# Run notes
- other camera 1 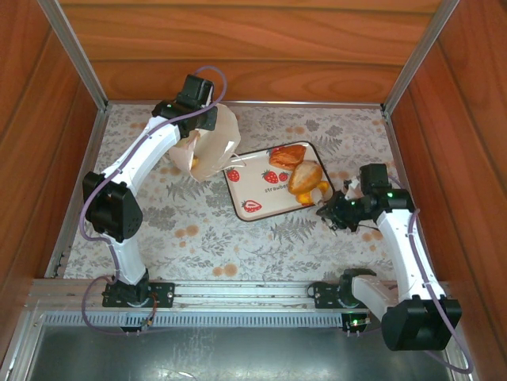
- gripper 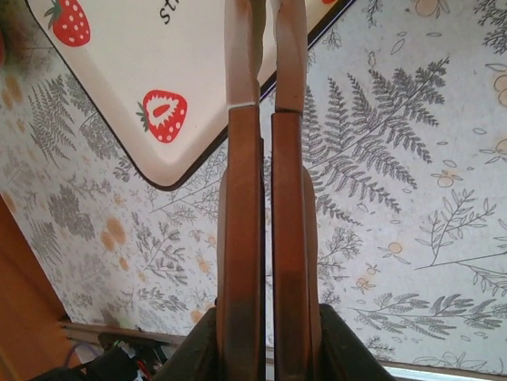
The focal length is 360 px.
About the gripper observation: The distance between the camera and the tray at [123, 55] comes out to 317 millimetres.
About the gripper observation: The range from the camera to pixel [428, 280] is 222 millimetres.
